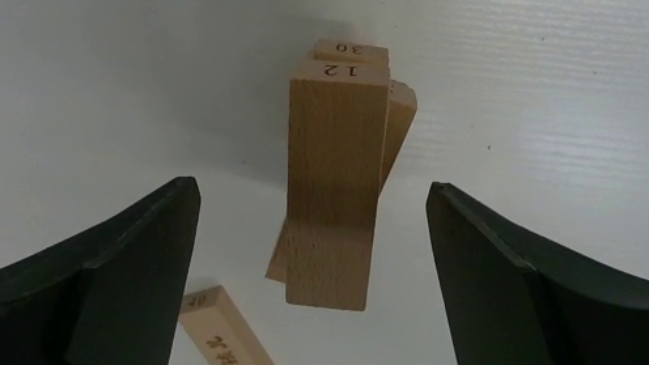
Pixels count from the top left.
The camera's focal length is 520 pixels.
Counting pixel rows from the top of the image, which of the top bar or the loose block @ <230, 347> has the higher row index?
The loose block

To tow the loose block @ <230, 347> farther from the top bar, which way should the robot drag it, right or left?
Left

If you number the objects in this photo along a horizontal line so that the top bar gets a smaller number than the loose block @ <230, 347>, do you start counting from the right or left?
Right

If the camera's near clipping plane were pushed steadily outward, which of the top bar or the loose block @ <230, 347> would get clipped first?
The top bar

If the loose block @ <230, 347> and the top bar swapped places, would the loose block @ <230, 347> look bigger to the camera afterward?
Yes

